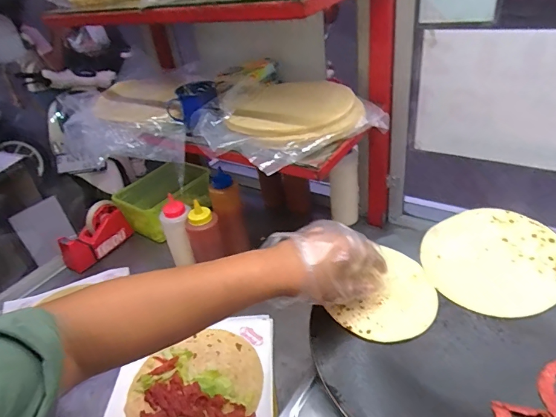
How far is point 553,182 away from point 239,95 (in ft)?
6.507

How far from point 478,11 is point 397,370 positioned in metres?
0.516

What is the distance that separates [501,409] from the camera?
0.389m

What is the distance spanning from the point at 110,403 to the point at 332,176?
597 millimetres

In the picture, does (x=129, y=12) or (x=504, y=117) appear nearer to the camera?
(x=129, y=12)

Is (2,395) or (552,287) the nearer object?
(2,395)

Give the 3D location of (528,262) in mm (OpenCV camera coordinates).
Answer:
(325, 70, 521)

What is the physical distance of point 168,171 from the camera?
1.052m

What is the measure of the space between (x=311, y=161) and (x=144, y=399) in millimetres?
444

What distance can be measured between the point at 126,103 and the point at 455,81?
2.113ft

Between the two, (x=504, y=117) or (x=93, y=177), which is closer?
(x=504, y=117)

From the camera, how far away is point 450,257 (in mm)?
554

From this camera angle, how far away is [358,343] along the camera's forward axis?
0.470 meters

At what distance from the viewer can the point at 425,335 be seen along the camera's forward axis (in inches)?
18.65

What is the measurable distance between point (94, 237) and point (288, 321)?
0.533 metres

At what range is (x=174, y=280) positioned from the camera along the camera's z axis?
0.415m

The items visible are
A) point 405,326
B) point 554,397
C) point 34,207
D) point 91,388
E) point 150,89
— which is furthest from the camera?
point 34,207

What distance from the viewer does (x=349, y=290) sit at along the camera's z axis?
1.505 feet

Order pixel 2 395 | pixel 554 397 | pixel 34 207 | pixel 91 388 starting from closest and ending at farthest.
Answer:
pixel 2 395
pixel 554 397
pixel 91 388
pixel 34 207

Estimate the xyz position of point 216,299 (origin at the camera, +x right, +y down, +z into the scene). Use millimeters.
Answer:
(-65, 96, 414)

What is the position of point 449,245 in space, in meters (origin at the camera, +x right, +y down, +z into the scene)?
(0.244, 0.053, 0.570)

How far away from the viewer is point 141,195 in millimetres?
1085

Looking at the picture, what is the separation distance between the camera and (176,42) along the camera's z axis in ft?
3.110
